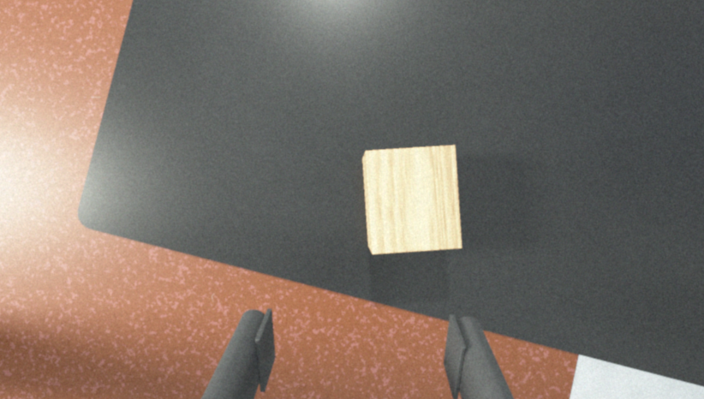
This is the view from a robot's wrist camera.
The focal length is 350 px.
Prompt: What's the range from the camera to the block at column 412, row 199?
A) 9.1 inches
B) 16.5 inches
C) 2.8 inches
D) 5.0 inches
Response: A) 9.1 inches

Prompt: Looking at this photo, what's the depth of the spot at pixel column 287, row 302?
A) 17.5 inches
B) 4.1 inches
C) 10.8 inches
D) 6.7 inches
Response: C) 10.8 inches

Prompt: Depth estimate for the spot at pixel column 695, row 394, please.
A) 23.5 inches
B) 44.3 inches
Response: B) 44.3 inches

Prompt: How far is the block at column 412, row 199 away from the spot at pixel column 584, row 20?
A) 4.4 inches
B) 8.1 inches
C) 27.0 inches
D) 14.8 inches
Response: B) 8.1 inches

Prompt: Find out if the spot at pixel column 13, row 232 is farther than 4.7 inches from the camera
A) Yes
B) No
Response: A) Yes

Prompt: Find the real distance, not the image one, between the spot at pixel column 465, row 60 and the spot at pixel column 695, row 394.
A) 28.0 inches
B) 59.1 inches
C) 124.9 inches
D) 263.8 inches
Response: B) 59.1 inches

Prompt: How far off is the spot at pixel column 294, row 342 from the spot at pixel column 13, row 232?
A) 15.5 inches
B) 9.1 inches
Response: B) 9.1 inches

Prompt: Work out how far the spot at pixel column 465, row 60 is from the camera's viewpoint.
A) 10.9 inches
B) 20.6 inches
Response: A) 10.9 inches

